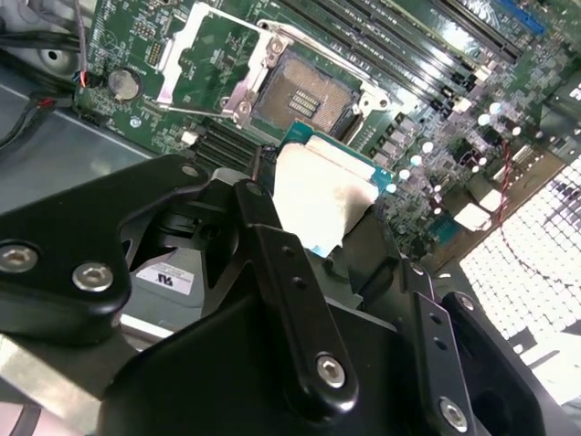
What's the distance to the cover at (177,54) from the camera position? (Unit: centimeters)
18.9 centimeters

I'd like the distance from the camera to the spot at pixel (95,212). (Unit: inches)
3.0 inches

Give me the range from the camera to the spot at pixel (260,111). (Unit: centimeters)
25.3 centimeters

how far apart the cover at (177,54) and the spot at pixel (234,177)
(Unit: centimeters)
10.3 centimeters

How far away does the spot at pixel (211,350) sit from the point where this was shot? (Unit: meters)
0.065 meters

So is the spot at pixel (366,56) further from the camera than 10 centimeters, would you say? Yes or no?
yes

